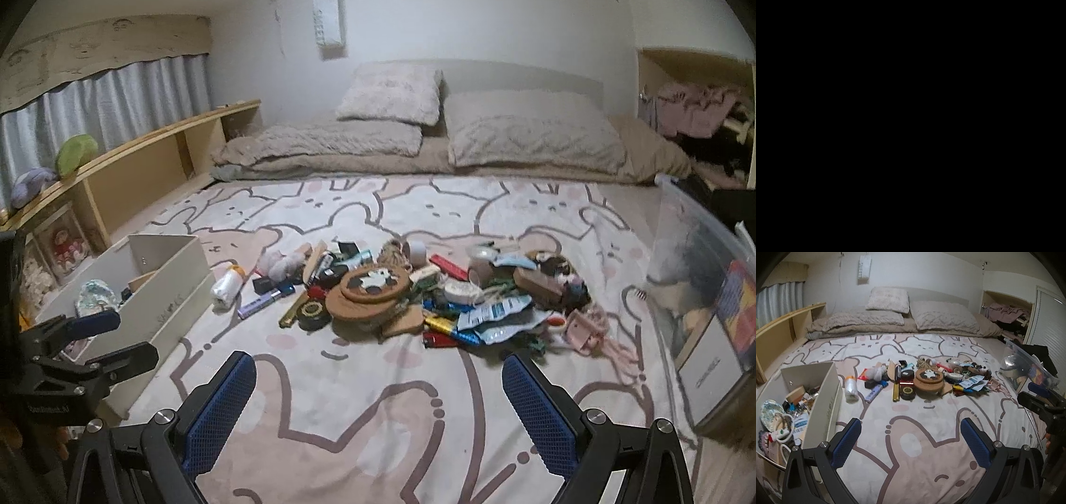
- estimated 3D distance, the dark tape roll at [908, 392] to the white open box at [822, 399]: 24.3 centimeters
- farther from camera (the white open box at [822, 399] vs the white plastic-wrapped roll at [851, 388]): The white plastic-wrapped roll
- farther target (the spot at pixel [958, 324], the dark tape roll at [908, 392]): The spot at pixel [958, 324]
- the round cork box at [929, 380] compared to the spot at pixel [869, 323], nearer: The round cork box at [929, 380]
- further back: the spot at pixel [994, 334] or the spot at pixel [938, 459]: The spot at pixel [994, 334]
